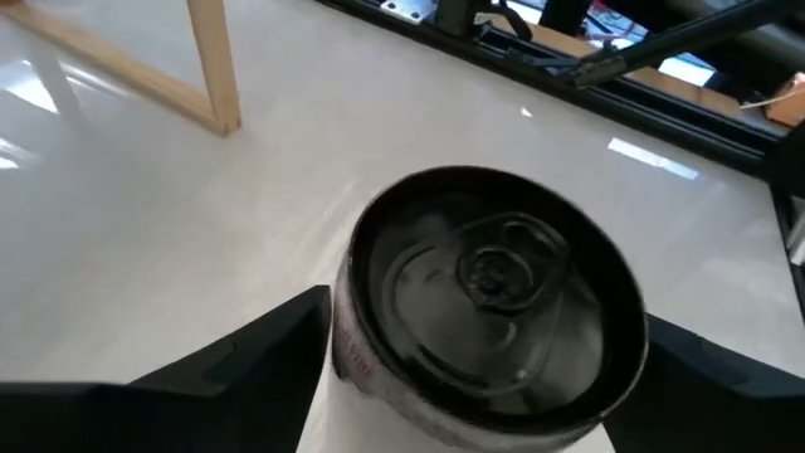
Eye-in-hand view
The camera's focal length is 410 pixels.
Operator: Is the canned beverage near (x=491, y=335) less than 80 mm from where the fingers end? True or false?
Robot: True
